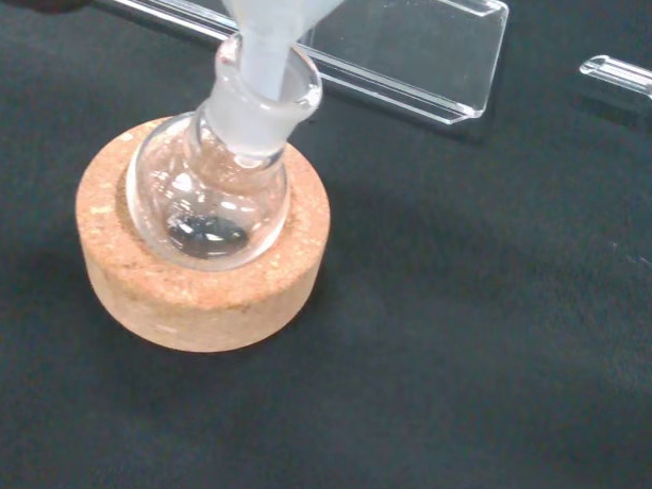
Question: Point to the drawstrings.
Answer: not in the image

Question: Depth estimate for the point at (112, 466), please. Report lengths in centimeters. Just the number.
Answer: 18.1

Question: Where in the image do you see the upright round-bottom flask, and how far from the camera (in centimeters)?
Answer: (213, 192), 18.5 cm

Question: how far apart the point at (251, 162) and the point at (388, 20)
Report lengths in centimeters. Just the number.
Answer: 17.3

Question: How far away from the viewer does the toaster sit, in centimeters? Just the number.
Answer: can't see any toaster

